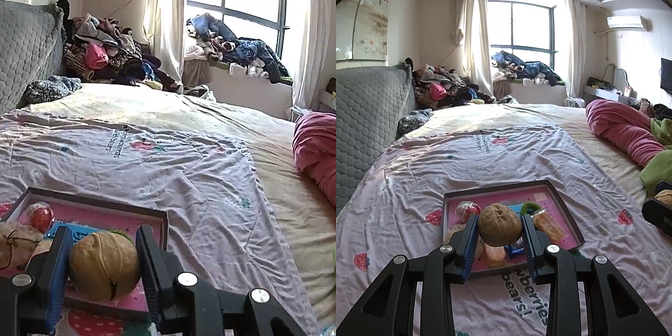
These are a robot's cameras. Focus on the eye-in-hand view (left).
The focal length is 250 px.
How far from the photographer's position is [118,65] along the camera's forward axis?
5.691ft

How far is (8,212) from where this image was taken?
39.6cm

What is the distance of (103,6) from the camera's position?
7.126 ft

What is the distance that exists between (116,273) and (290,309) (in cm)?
42.8

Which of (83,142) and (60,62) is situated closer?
(83,142)

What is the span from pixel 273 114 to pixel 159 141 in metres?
2.377

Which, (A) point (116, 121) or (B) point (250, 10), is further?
(B) point (250, 10)

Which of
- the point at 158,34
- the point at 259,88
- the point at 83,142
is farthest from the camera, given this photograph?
the point at 259,88

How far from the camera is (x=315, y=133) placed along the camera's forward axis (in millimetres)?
758

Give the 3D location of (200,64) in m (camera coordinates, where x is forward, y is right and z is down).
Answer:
(2.531, 0.400, -1.113)

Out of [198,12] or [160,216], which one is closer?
[160,216]

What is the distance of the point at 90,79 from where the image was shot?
1702 mm

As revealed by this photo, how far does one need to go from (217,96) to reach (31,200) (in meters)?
2.548

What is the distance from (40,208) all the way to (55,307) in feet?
1.290

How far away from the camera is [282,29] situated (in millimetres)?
2858

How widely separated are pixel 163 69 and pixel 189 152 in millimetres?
1752

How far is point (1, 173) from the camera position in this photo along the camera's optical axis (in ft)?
1.734

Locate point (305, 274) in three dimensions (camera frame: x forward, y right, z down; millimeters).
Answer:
(439, 312, 219)

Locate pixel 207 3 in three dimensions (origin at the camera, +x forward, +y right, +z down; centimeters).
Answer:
(278.1, 67.1, -218.3)

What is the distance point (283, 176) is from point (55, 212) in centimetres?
73.3

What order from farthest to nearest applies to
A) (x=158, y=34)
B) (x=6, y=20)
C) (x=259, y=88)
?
(x=259, y=88)
(x=158, y=34)
(x=6, y=20)

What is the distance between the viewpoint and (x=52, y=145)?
26.81 inches

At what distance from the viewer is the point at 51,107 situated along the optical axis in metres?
1.055
